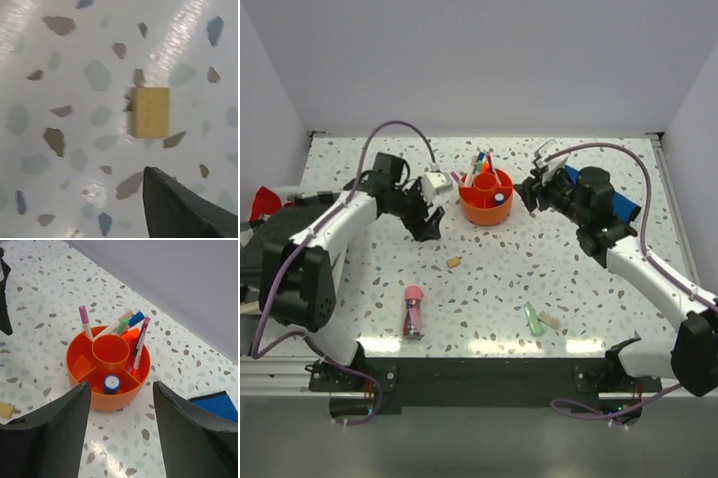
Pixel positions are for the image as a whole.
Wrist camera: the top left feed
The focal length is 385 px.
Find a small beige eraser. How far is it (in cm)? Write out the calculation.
Location: (149, 111)
Endpoints: (148, 88), (148, 138)
Size in the image = 138 − 88 = 50 px
Real size ≈ 3.2 cm
Distance = focal length × real size / size in the image = 385 × 3.2 / 50 = 24.6 cm
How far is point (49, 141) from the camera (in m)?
0.249
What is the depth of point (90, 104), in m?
0.250
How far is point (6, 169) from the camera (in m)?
0.247
